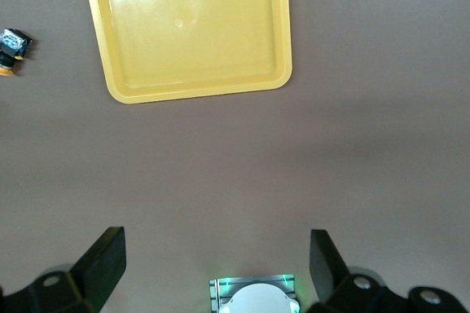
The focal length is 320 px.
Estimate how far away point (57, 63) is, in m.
0.58
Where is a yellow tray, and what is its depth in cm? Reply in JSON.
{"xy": [191, 13], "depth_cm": 56.3}
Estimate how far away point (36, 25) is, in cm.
55.7
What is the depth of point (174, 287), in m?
0.72
